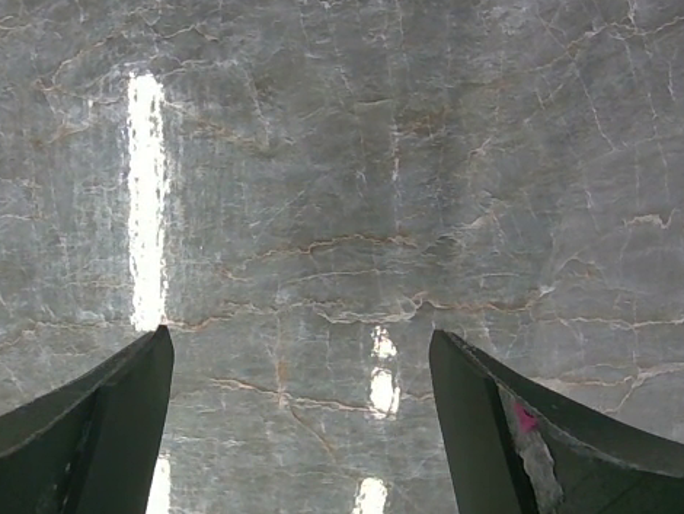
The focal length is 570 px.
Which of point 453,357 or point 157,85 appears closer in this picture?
point 453,357

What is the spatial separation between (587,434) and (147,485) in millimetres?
93

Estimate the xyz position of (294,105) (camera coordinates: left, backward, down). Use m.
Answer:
(0.017, -0.199, -0.053)

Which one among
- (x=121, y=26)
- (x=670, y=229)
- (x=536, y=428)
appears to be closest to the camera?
(x=536, y=428)

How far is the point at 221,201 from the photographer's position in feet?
0.69

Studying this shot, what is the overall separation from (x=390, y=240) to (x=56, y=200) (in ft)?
0.42

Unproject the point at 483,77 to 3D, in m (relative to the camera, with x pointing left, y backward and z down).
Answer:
(-0.048, -0.196, -0.060)

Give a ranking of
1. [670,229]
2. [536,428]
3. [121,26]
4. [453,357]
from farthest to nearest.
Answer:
[670,229] → [121,26] → [453,357] → [536,428]

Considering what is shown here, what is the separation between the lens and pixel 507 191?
0.21m

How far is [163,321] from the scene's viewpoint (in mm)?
224

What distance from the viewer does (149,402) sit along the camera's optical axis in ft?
0.41

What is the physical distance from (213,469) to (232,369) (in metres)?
0.05

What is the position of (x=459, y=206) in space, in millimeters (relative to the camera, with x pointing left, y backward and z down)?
(-42, -209, -18)

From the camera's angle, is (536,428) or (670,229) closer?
(536,428)

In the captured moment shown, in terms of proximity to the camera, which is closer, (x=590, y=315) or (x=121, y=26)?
(x=121, y=26)

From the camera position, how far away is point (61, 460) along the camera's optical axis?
0.08 m

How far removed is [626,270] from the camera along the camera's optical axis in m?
0.22

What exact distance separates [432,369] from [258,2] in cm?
13.1

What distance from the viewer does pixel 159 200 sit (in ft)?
0.69

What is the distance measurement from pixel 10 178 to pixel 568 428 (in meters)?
0.21

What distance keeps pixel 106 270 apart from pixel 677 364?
0.23 metres

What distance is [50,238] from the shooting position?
0.21m

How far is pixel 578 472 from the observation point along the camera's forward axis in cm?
7.2
